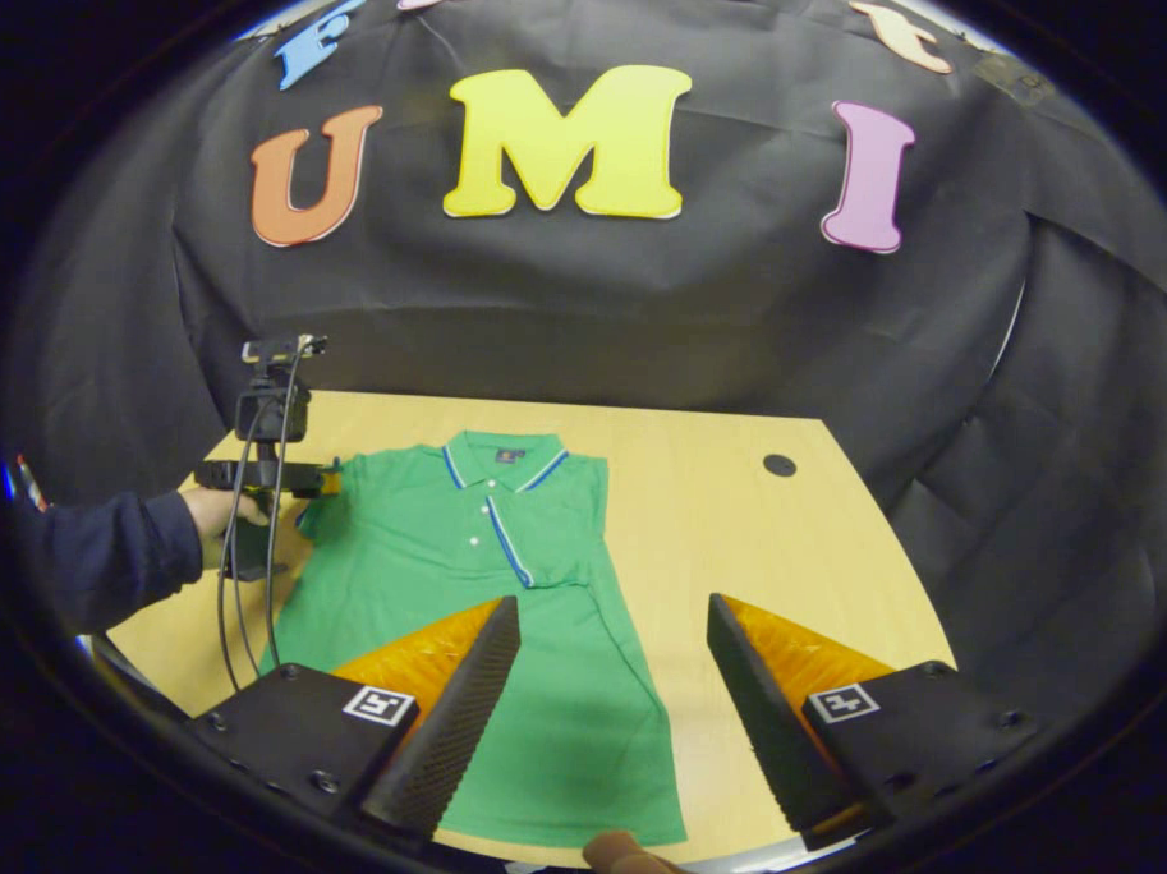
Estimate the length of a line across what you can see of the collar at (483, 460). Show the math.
Physical size ~ 16.4 cm
Edge pixels: (443, 459), (557, 464)
Size in pixels = sqrt((557 - 443)**2 + (464 - 459)**2) = 114 px
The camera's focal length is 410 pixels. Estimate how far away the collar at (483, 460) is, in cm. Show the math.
Distance = focal length * physical size / size in pixels = 410 * 16.4 / 114 = 59.0 cm
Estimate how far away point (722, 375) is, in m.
0.68
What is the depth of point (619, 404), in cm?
72.1
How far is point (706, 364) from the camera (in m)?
0.67
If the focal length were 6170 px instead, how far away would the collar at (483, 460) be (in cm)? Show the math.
Distance = focal length * physical size / size in pixels = 6170 * 16.4 / 114 = 887.6 cm
